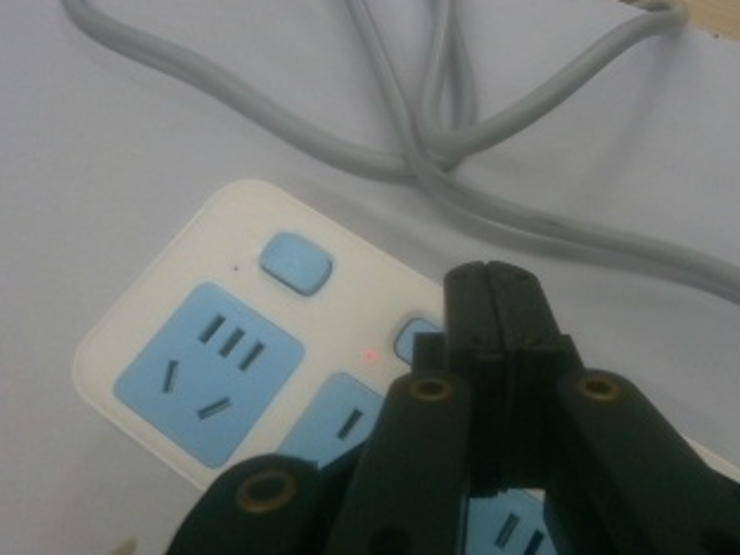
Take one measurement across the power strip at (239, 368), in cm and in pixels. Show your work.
Real size ≈ 6.8 cm
Edge pixels: (169, 462), (343, 231)
Size in pixels = √((343 − 169)² + (462 − 231)²) = 289 px
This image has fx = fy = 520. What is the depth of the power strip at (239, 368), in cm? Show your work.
Depth = focal length × real size / size in pixels = 520 × 6.8 / 289 = 12.2 cm
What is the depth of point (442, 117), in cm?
18.5
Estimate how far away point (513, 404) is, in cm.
8.0
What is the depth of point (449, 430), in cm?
6.3
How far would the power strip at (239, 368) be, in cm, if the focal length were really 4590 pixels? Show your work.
Depth = focal length × real size / size in pixels = 4590 × 6.8 / 289 = 108.0 cm
